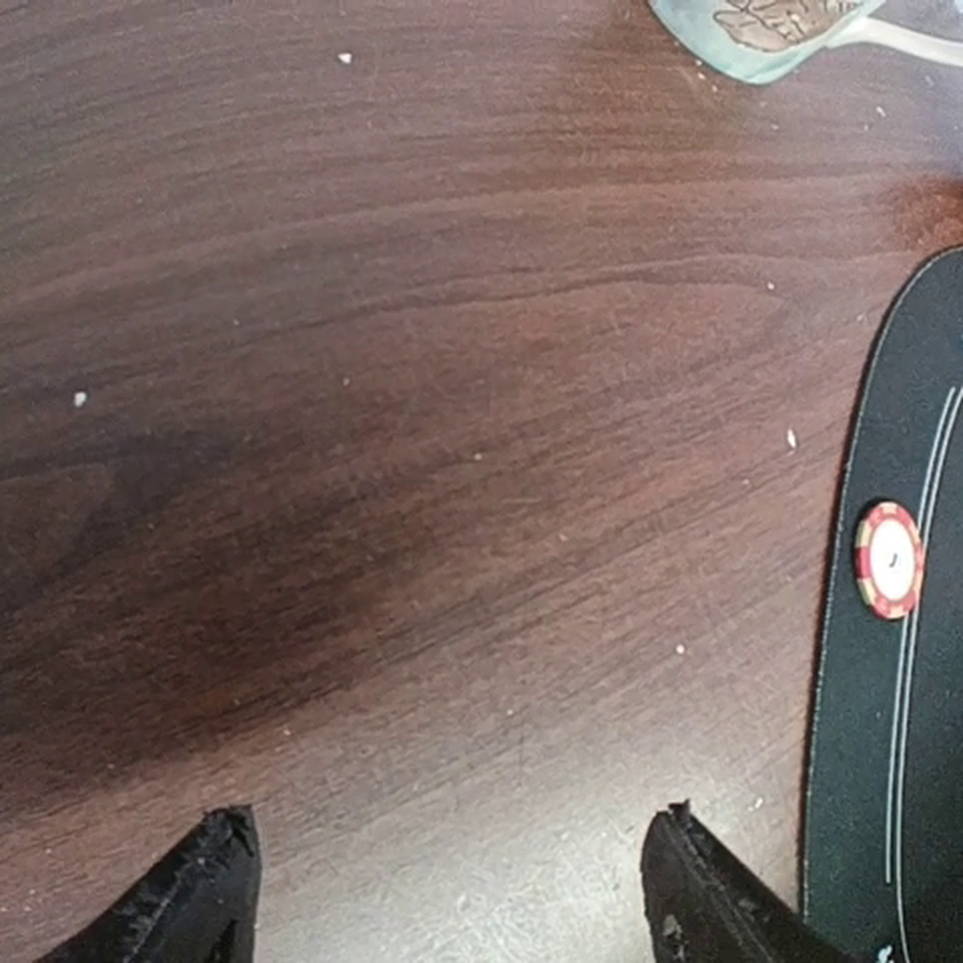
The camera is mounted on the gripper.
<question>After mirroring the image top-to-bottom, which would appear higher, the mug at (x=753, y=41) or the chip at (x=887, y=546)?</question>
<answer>the chip</answer>
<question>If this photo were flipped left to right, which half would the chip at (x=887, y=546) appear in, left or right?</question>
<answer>left</answer>
